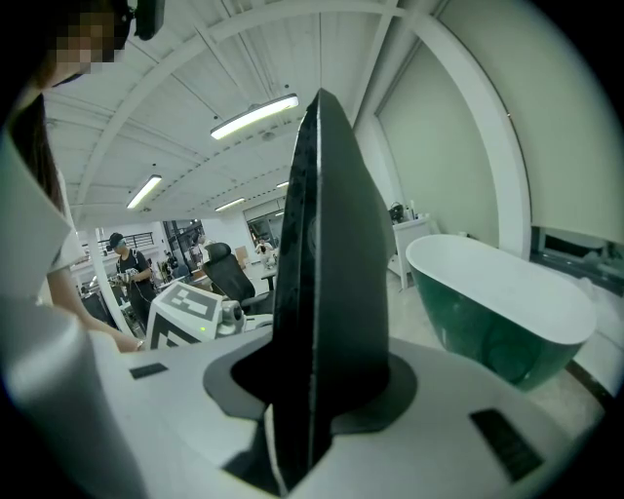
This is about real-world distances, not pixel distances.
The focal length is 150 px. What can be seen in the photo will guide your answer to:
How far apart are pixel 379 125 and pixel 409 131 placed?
2.477 ft

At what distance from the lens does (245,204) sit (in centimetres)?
473.4

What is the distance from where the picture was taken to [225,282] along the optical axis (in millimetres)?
1167

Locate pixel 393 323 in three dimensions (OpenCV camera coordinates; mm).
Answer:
(724, 651, 1159)

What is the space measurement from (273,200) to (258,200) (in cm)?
50.4

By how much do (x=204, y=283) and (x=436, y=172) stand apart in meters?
3.33

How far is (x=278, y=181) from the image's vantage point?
13.427ft

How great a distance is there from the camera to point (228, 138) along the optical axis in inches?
75.53

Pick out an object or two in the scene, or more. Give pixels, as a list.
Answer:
- nozzle [327, 292]

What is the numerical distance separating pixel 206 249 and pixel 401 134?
2.64m

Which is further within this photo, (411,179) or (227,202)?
(227,202)

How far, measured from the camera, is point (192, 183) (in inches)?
106.60

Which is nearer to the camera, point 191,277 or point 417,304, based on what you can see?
point 417,304

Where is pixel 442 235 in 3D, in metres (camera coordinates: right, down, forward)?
(1.117, -0.137, 1.035)

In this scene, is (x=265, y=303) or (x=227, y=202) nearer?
(x=265, y=303)

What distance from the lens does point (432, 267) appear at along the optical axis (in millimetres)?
976

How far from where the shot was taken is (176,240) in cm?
462.1

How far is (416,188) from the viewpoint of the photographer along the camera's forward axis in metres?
1.63
